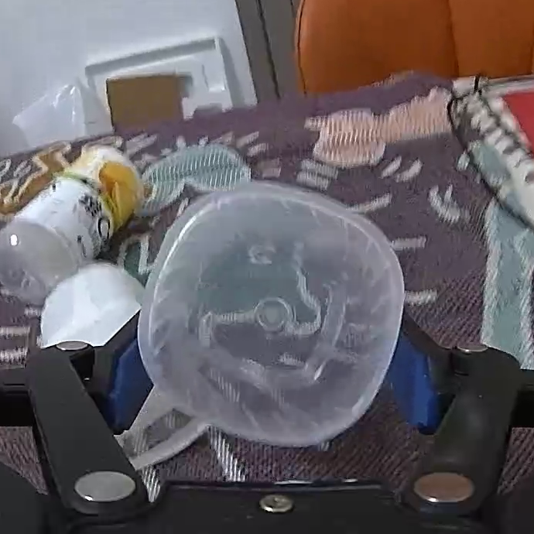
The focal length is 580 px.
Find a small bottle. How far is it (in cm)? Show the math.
Location: (67, 224)
Edges: (38, 194), (96, 255)
Apparent size = √((96 − 38)² + (255 − 194)²) = 84 px
Actual size ≈ 5.8 cm
Distance from the camera = focal length × actual size ÷ apparent size = 580 × 5.8 ÷ 84 = 40.0 cm
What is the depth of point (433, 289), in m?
0.31
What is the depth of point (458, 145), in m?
0.44
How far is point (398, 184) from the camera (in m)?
0.42
